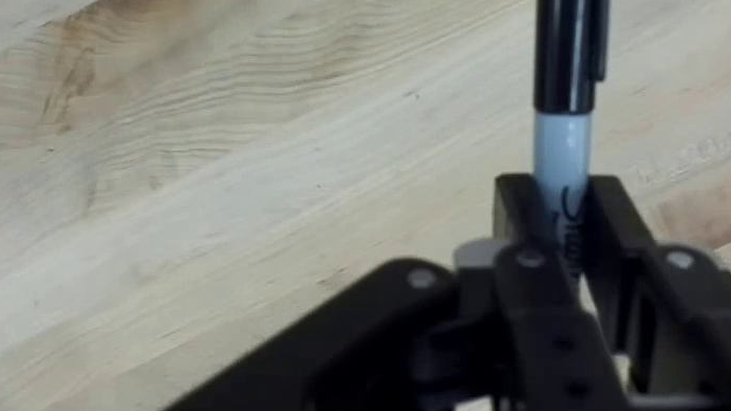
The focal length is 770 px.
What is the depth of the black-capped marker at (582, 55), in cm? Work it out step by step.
Actual span: about 1.4 cm
Opposite edges: (536, 54), (607, 57)
Span in the image = sqrt((607 - 536)^2 + (57 - 54)^2) = 71 px
Distance from the camera = focal length * actual span / span in the image = 770 * 1.4 / 71 = 15.2 cm
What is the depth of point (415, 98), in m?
0.35
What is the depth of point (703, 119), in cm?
36.8
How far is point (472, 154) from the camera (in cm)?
36.5
